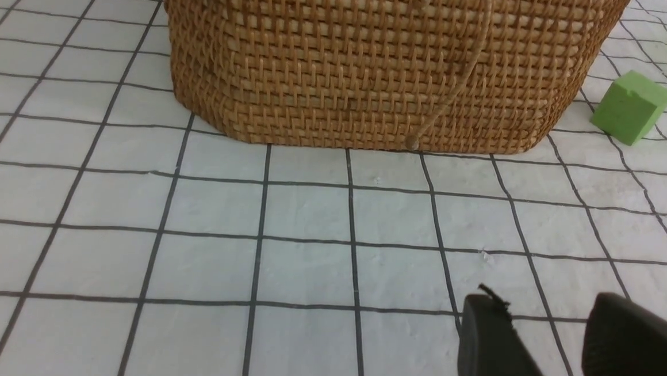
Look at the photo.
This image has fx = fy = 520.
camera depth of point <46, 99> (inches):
12.8
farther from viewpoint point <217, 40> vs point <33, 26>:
point <33, 26>
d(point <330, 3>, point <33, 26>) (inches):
9.6
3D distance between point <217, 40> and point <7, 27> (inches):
7.7
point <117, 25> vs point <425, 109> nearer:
point <425, 109>
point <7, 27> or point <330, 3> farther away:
point <7, 27>
